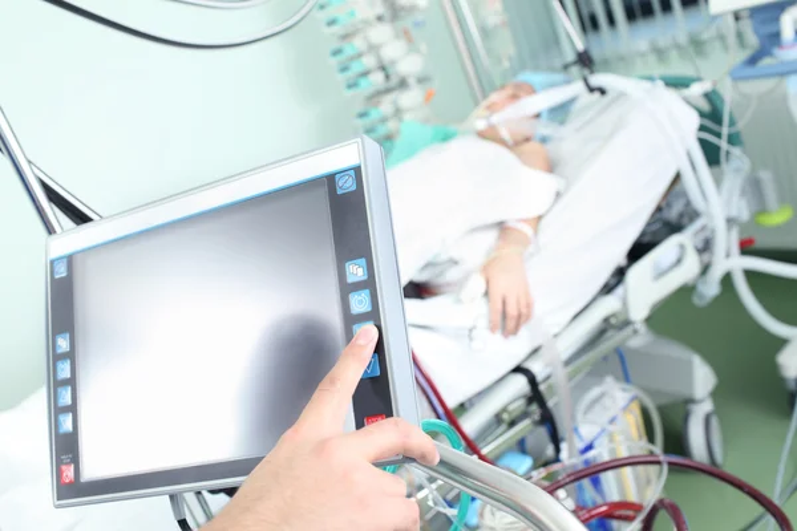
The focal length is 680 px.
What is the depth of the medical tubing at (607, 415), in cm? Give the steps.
Endpoints: (574, 415), (658, 415)
Actual size ≈ 18.6 cm
Size in the image = 658 − 574 = 84 px
Depth = focal length × actual size / size in the image = 680 × 18.6 / 84 = 150.6 cm
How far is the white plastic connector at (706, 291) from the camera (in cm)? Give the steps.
Endpoints: (705, 276), (705, 306)
Actual size ≈ 7.1 cm
Size in the image = 306 − 276 = 30 px
Depth = focal length × actual size / size in the image = 680 × 7.1 / 30 = 160.9 cm
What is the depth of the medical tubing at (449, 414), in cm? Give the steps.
Endpoints: (411, 352), (491, 463)
Actual size ≈ 22.7 cm
Size in the image = √((491 − 411)² + (463 − 352)²) = 137 px
Depth = focal length × actual size / size in the image = 680 × 22.7 / 137 = 112.7 cm
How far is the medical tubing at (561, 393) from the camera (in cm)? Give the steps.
Endpoints: (542, 326), (575, 458)
Actual size ≈ 25.6 cm
Size in the image = √((575 − 542)² + (458 − 326)²) = 136 px
Depth = focal length × actual size / size in the image = 680 × 25.6 / 136 = 128.0 cm
